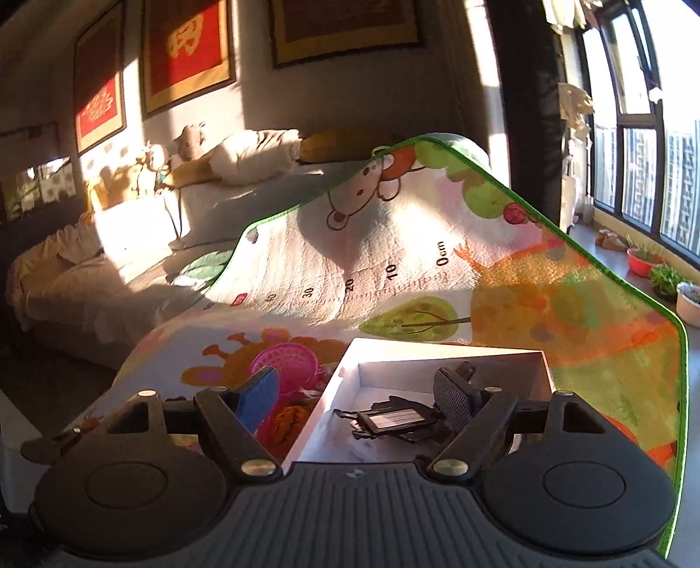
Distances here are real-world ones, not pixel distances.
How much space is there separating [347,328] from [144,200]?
5.376ft

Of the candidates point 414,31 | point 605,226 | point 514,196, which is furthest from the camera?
point 605,226

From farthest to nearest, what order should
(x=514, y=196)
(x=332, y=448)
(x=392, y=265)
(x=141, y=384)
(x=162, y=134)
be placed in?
(x=162, y=134) > (x=392, y=265) > (x=514, y=196) > (x=141, y=384) > (x=332, y=448)

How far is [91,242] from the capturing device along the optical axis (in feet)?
5.418

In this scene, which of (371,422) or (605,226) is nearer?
(371,422)

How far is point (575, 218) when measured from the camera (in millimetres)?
2832

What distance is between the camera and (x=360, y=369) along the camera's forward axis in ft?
1.145

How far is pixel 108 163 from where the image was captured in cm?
167.4

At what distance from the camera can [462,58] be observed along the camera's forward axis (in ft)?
2.508

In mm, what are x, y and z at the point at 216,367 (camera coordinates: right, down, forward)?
(-191, 99, 413)

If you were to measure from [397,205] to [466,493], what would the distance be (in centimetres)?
61.4

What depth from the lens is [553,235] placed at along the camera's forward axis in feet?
1.541

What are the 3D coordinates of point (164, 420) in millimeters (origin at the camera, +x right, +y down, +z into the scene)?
(-52, 34, 73)

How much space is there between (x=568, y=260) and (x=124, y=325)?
127.9 cm

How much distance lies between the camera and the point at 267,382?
122 millimetres

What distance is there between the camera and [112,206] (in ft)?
5.377

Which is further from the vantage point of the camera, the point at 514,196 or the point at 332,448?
the point at 514,196

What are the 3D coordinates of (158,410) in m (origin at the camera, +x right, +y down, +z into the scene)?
(-0.053, 0.031, 0.072)

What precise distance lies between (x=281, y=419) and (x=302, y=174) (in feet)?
3.634

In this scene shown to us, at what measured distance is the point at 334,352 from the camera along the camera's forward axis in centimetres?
43.8

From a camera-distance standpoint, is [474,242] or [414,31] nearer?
[474,242]

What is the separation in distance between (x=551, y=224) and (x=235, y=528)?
0.583 meters

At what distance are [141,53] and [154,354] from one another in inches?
81.54
